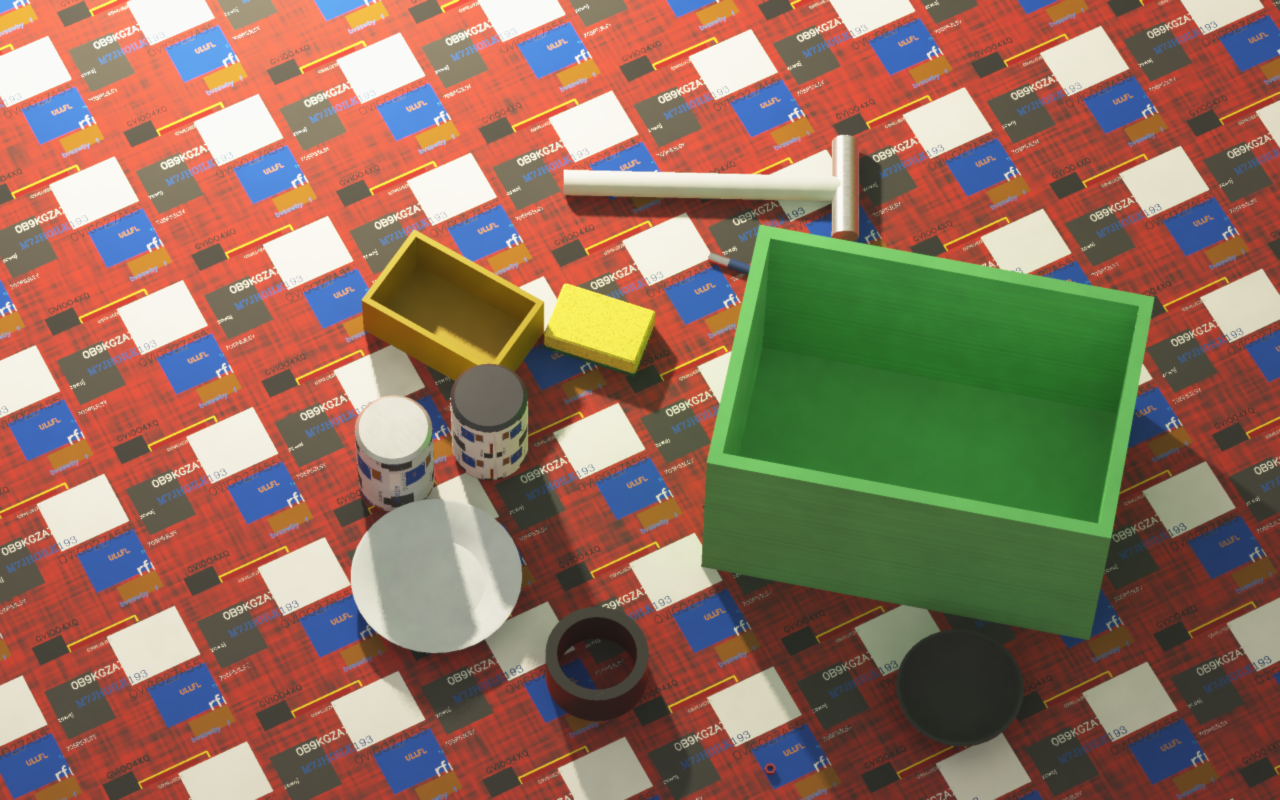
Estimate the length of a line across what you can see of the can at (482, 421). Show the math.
Real span ≈ 7.3 cm
Edge pixels: (451, 421), (527, 421)
Span in the image = 527 - 451 = 76 px
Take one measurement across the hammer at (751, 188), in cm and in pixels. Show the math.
Real span ≈ 29.4 cm
Edge pixels: (564, 188), (858, 188)
Span in the image = 858 - 564 = 294 px
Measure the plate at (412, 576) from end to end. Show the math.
Real span ≈ 16.3 cm
Edge pixels: (351, 576), (521, 576)
Span in the image = 521 - 351 = 170 px
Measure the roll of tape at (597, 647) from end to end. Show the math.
Real span ≈ 10.8 cm
Edge pixels: (597, 607), (597, 720)
Span in the image = 720 - 607 = 113 px
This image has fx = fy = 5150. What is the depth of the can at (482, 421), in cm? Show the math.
Depth = focal length · real span / span in the image = 5150 · 7.3 / 76 = 494.7 cm
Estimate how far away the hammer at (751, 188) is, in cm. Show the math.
Depth = focal length · real span / span in the image = 5150 · 29.4 / 294 = 515.0 cm
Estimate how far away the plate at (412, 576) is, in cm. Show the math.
Depth = focal length · real span / span in the image = 5150 · 16.3 / 170 = 493.8 cm
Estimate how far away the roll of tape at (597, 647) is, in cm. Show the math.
Depth = focal length · real span / span in the image = 5150 · 10.8 / 113 = 492.2 cm
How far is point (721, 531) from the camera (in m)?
4.894
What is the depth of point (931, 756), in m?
4.879
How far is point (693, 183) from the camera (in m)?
5.141
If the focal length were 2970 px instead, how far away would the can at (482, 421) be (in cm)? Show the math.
Depth = focal length · real span / span in the image = 2970 · 7.3 / 76 = 285.3 cm
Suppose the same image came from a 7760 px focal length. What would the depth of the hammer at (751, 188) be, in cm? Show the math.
Depth = focal length · real span / span in the image = 7760 · 29.4 / 294 = 776.0 cm
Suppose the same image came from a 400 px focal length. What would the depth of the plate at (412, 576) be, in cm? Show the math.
Depth = focal length · real span / span in the image = 400 · 16.3 / 170 = 38.4 cm
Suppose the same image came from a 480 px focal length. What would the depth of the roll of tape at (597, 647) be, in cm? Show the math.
Depth = focal length · real span / span in the image = 480 · 10.8 / 113 = 45.9 cm
